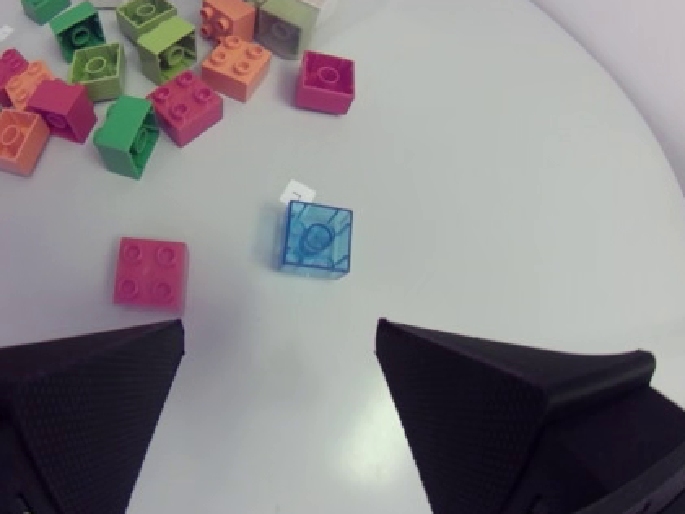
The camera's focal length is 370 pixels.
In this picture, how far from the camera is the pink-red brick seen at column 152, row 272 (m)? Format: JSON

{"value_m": 0.147}

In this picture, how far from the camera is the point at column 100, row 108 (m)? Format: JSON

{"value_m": 0.173}

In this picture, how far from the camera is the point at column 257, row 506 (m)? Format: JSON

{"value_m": 0.153}

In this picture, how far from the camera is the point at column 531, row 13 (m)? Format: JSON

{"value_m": 0.359}

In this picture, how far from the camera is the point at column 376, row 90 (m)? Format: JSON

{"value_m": 0.234}

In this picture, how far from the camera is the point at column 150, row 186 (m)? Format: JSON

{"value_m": 0.174}

